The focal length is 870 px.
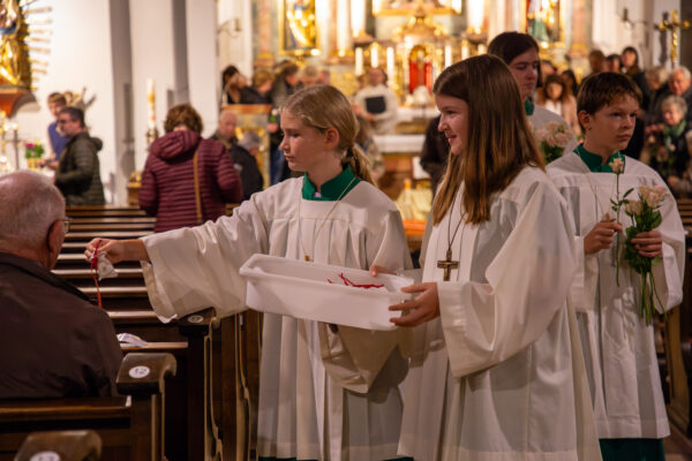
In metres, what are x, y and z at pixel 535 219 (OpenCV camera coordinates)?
(0.51, -0.03, 2.35)

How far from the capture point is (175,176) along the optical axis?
557 cm

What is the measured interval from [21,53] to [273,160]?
4.00 m

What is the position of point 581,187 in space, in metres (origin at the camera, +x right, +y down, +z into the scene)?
(0.92, -0.17, 3.37)

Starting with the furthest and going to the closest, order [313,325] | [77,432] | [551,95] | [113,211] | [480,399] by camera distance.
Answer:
[551,95]
[113,211]
[313,325]
[480,399]
[77,432]

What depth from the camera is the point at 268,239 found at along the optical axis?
3.02 metres

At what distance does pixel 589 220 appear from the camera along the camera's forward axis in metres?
3.34

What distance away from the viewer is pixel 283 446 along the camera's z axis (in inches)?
112

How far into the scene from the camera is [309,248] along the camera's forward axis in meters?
2.92

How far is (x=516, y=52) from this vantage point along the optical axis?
3719mm

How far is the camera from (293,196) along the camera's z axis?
301 centimetres

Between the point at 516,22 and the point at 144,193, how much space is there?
43.4 feet

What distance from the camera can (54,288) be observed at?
90.1 inches

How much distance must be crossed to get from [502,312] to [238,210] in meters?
1.10

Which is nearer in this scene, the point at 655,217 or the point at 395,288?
the point at 395,288

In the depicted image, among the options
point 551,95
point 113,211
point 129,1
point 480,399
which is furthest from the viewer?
point 129,1

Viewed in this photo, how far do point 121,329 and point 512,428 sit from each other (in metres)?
1.80

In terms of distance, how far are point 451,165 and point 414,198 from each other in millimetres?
10266

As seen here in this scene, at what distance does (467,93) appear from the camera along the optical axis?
2.46 meters

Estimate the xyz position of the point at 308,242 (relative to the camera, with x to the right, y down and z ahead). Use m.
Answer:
(-0.13, 0.04, 2.92)

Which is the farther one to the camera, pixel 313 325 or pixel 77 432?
pixel 313 325

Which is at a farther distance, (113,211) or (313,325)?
(113,211)

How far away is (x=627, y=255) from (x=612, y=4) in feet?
51.7
